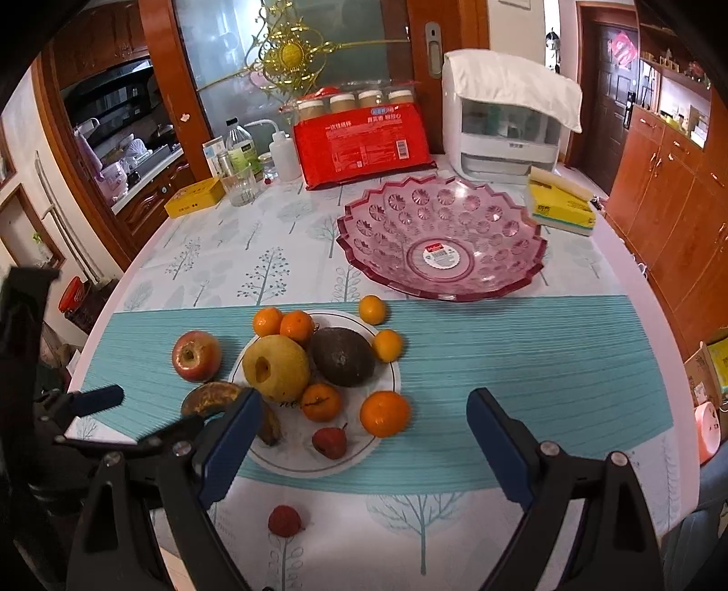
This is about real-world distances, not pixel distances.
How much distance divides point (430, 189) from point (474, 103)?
22.0 cm

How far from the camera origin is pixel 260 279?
410 mm

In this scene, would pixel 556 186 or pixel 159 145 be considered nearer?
pixel 556 186

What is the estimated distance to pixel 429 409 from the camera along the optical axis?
264 mm

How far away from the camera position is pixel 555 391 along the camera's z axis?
249 mm

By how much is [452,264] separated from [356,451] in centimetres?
27.5

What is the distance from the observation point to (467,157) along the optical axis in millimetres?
490

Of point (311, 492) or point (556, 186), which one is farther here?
point (556, 186)

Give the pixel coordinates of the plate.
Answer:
(387,387)

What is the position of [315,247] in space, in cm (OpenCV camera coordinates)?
(-8.1, -10.8, 44.1)

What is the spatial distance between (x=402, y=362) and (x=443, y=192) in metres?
0.294

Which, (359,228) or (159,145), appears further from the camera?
(159,145)

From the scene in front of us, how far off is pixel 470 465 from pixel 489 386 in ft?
0.288

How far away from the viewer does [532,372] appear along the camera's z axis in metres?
0.268

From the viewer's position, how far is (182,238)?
0.544m

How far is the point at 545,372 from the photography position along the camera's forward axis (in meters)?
0.265

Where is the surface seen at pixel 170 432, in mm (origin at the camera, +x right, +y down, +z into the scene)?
(-106, 66, 115)

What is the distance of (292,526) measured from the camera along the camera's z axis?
186mm
